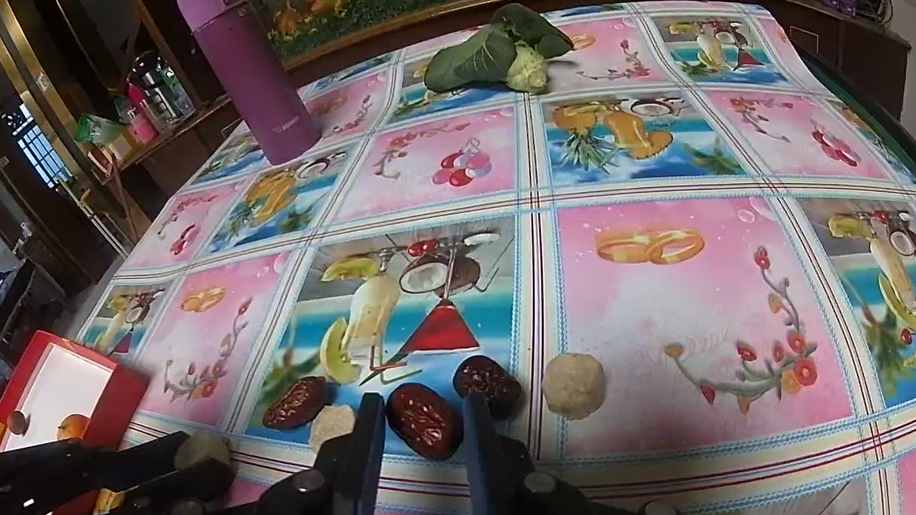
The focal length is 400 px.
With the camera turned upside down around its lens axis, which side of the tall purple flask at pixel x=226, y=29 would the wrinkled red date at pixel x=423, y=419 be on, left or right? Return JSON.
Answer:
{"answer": "left"}
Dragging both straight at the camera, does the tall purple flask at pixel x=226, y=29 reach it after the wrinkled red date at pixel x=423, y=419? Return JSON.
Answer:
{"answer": "yes"}
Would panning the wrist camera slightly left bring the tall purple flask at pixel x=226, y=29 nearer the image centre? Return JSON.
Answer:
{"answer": "yes"}
